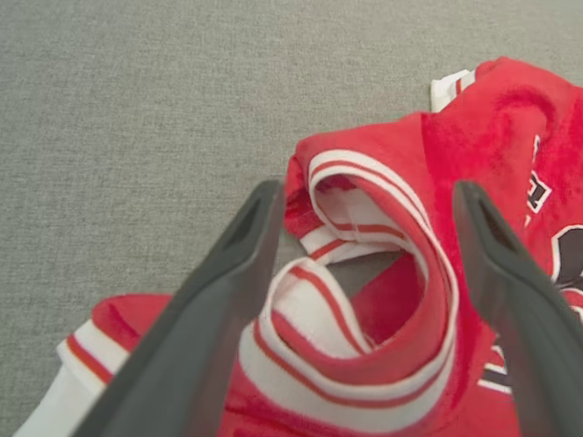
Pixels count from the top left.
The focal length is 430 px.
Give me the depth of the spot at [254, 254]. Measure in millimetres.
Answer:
86 millimetres
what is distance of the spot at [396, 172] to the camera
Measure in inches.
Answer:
6.3 inches
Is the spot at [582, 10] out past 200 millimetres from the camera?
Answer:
yes
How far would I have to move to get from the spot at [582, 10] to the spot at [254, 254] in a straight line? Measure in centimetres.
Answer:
43.4 centimetres
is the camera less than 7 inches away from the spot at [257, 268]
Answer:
yes
